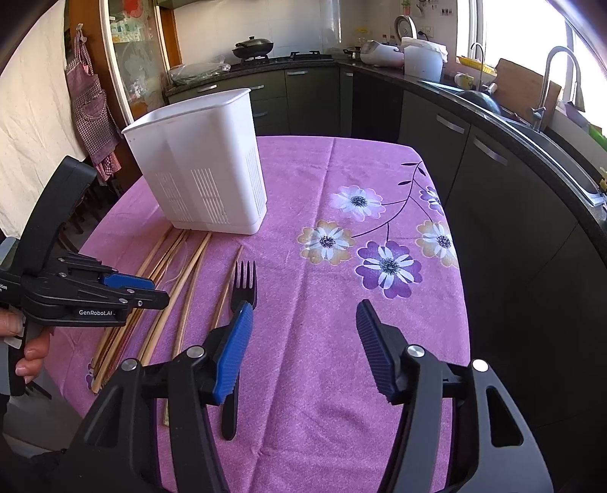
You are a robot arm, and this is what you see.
What's the camera's distance to the surface at column 354, row 409? Roughly is fine.
=> roughly 6 inches
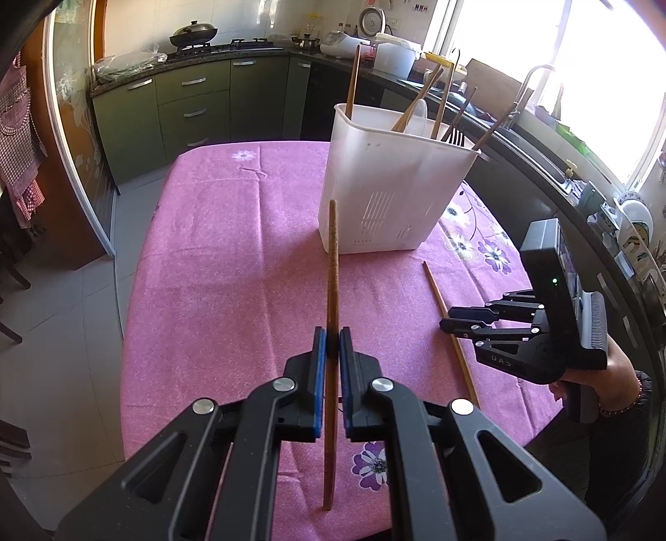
What's the camera's distance to the surface at column 297, row 198? Roughly is fine.
=> roughly 14 inches
